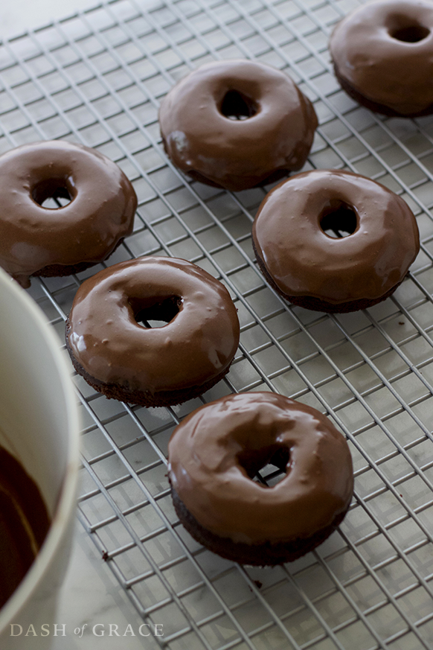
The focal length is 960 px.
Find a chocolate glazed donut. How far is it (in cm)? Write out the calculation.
Pixel: (233, 467)
Opposite edges: (168, 456), (351, 496)
Size in pixels = √((351 - 168)² + (496 - 456)²) = 187 px
Physical size ≈ 8.0 cm
Depth = focal length × physical size / size in pixels = 960 × 8.0 / 187 = 41.1 cm
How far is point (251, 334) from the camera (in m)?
0.493
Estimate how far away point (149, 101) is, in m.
0.571
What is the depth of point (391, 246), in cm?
47.7
